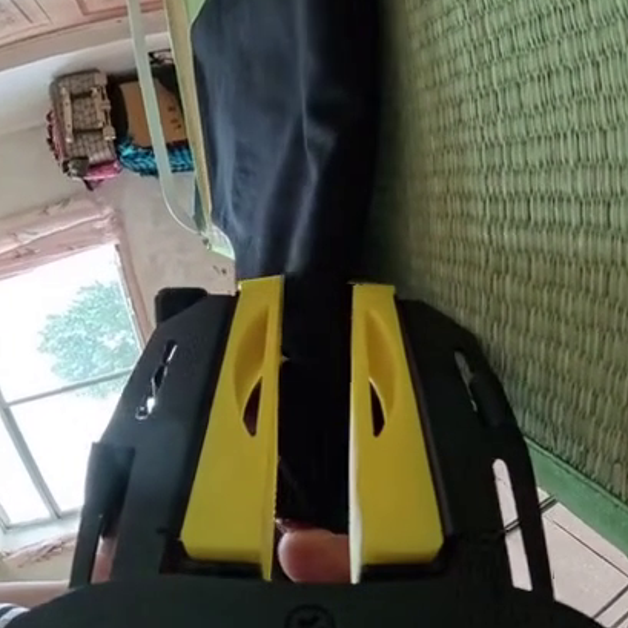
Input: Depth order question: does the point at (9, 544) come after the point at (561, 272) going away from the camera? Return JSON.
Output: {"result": true}
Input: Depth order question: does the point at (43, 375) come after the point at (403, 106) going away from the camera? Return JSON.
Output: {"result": true}
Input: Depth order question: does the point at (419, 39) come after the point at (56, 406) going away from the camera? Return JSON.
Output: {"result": false}
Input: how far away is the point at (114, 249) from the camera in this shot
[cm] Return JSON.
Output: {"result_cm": 293}
